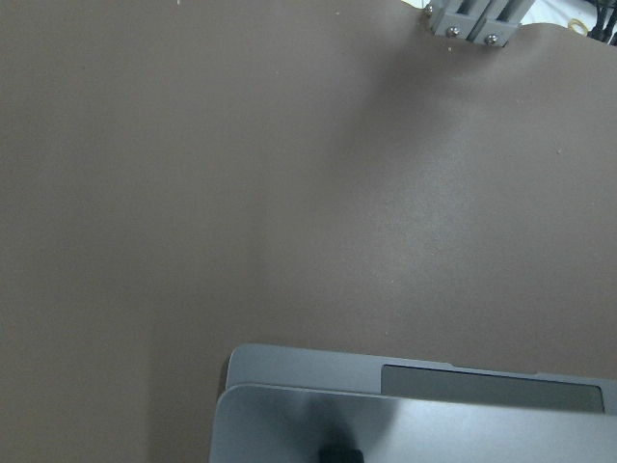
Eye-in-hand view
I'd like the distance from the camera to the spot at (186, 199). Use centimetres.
28.1
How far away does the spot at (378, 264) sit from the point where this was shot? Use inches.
11.2
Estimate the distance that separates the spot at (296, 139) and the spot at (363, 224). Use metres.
0.076
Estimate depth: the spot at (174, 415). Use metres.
0.236
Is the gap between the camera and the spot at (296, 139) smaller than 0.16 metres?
Nope.
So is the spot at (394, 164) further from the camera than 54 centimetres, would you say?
Nope.
